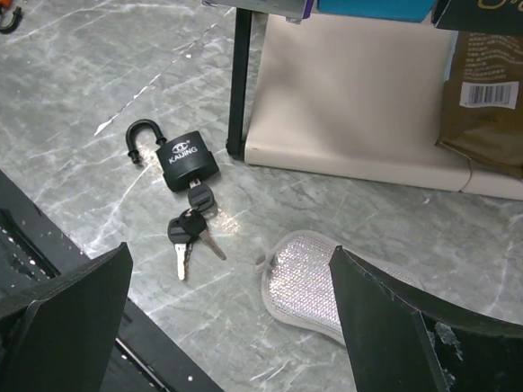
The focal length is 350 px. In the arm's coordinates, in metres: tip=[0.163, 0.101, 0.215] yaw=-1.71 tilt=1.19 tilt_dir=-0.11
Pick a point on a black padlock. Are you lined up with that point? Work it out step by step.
Black padlock: pixel (187, 161)
Going straight down, the gripper lands at: (254, 297)
Gap right in the picture ~ -0.067 m
Gap up in the picture ~ 0.136 m
Picture right, in the arm's axes = (cos(yaw), sin(yaw)) = (cos(-1.71), sin(-1.71)) = (-0.139, -0.990)
Picture up, in the arm's axes = (-sin(yaw), cos(yaw)) = (0.990, -0.139)
Move = gap right * picture right + gap up * picture up = -0.067 * (-0.139, -0.990) + 0.136 * (0.990, -0.139) = (0.144, 0.047) m
New position = tip + move = (0.163, 0.101) + (0.144, 0.047) = (0.307, 0.148) m
Distance to move = sqrt(0.144**2 + 0.047**2) = 0.151 m
Lined up (within 0.02 m)? 0.151 >= 0.02, so no
